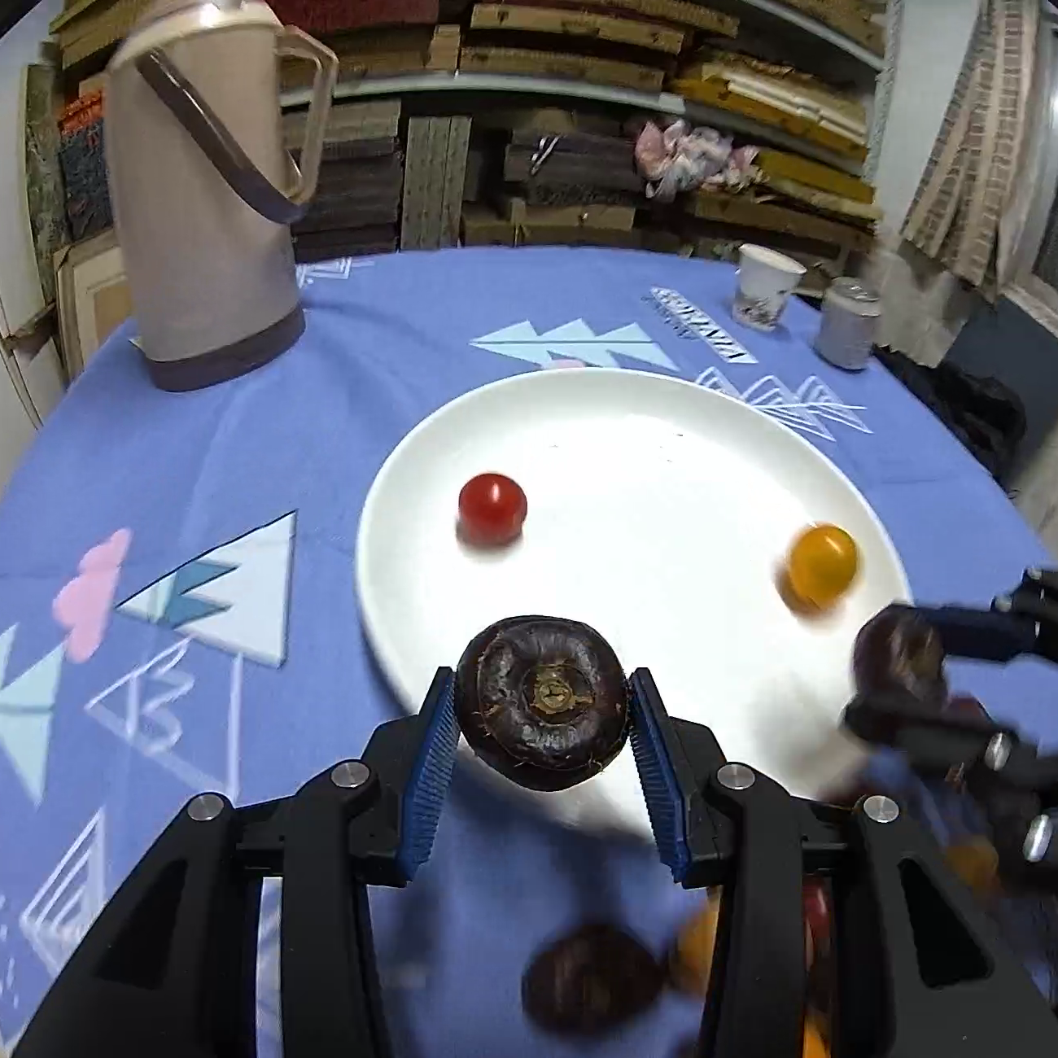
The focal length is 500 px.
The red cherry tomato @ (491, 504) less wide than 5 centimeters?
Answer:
yes
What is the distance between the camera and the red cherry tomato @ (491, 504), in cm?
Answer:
21.3 centimeters
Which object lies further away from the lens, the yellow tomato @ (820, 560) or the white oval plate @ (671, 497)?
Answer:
the white oval plate
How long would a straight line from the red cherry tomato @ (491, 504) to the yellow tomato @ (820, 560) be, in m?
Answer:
0.152 meters
